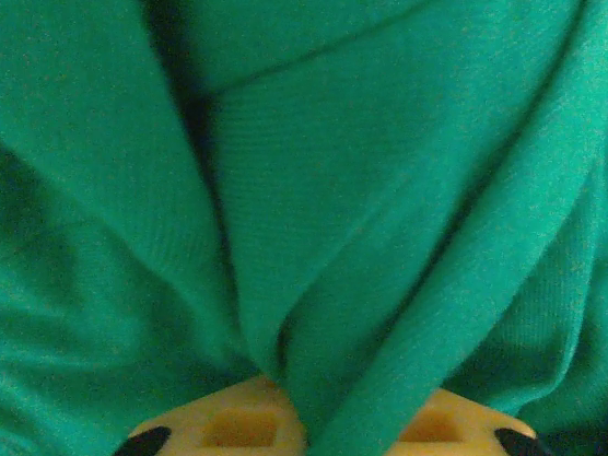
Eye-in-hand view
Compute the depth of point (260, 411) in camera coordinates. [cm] 7.1 centimetres
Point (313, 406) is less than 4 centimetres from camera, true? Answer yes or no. no
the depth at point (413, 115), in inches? 2.2 inches
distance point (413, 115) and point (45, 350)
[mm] 88 millimetres
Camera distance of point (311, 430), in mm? 66 millimetres
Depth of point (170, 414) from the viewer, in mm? 68 millimetres
